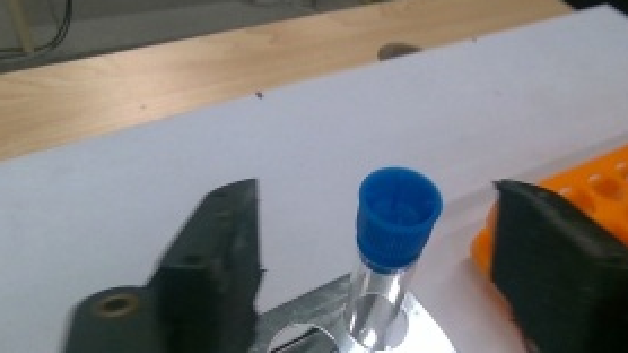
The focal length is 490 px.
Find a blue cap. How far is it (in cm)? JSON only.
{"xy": [398, 209], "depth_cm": 9.9}
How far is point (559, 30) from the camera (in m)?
0.440
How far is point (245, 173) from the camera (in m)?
0.266
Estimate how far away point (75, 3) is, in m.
1.519
